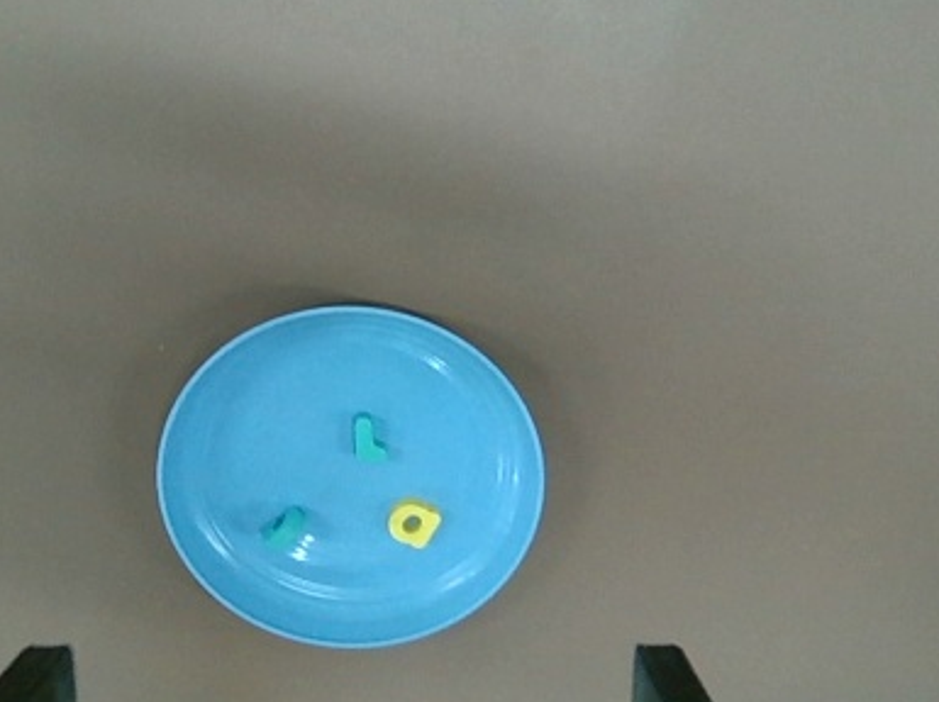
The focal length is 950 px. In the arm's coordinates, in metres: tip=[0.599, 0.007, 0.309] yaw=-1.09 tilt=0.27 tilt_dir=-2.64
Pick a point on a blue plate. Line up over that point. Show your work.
Blue plate: pixel (240, 444)
Spot straight below the gripper: (390, 208)
Gap right in the picture ~ -0.083 m
Gap up in the picture ~ -0.124 m
Picture right, in the arm's axes = (cos(yaw), sin(yaw)) = (cos(-1.09), sin(-1.09)) = (0.462, -0.887)
Picture up, in the arm's axes = (-sin(yaw), cos(yaw)) = (0.887, 0.462)
Move = gap right * picture right + gap up * picture up = -0.083 * (0.462, -0.887) + (-0.124) * (0.887, 0.462) = (-0.148, 0.016) m
New position = tip + move = (0.599, 0.007) + (-0.148, 0.016) = (0.451, 0.023) m
Length of the move = sqrt((-0.148)**2 + 0.016**2) = 0.149 m
Lined up before the move (within 0.02 m)? 0.149 >= 0.02, so no
